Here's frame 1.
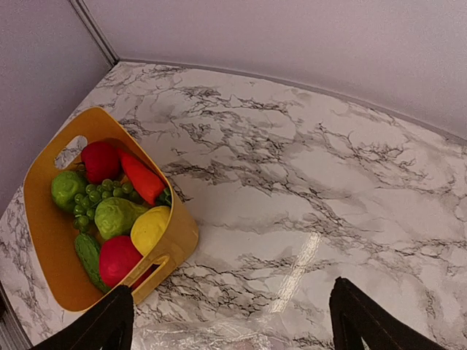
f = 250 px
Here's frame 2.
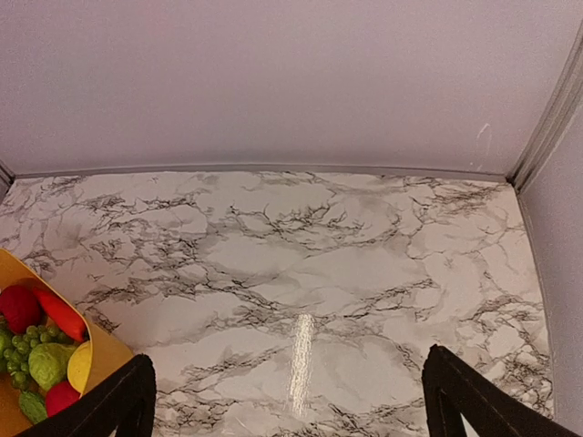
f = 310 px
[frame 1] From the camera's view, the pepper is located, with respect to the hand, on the left.
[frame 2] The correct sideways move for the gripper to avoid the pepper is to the right.
